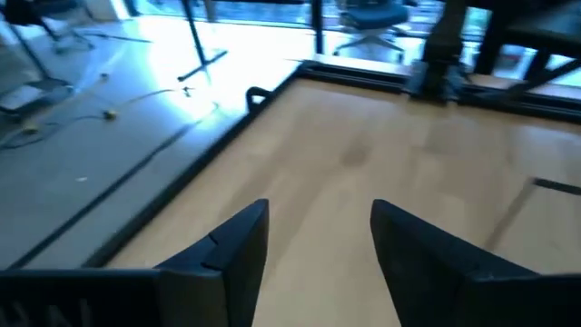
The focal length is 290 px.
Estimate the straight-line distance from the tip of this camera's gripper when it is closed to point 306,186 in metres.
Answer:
0.434

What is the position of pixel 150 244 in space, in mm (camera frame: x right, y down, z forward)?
(-231, 127, 472)

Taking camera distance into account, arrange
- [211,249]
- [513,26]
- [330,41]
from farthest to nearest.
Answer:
1. [330,41]
2. [513,26]
3. [211,249]

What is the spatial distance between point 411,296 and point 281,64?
10.112ft

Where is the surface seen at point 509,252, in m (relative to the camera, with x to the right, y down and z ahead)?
(0.310, 0.124, 0.416)

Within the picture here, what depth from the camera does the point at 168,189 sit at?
54.2cm

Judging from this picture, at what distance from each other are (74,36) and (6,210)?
3.242m

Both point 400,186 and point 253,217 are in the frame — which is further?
point 400,186

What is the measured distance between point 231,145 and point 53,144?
7.747ft

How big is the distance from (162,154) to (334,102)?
65.31 inches

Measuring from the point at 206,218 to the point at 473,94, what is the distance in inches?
25.78

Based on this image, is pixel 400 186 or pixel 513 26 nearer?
pixel 400 186

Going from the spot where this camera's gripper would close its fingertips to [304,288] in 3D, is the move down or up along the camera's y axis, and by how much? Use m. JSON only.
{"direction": "down", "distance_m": 0.149}

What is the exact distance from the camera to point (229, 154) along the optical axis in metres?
0.628

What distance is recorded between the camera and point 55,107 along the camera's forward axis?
8.782ft

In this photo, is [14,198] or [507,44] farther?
[14,198]

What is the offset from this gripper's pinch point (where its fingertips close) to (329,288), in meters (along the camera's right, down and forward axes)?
(0.039, 0.148, 0.290)

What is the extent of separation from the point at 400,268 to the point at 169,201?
526 mm

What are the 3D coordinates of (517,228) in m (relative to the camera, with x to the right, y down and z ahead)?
(0.344, 0.095, 0.445)

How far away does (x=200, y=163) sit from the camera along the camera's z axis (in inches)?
23.43

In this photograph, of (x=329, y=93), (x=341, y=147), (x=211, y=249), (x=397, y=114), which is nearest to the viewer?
(x=211, y=249)

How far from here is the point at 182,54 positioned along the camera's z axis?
3371mm

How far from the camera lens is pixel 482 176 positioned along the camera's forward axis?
1.729 feet

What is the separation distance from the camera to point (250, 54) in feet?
10.506

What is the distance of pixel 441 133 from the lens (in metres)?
0.629

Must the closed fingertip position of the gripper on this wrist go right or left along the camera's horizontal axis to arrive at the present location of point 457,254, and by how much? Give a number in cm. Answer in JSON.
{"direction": "right", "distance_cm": 2.7}

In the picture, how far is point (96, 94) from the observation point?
2.798m
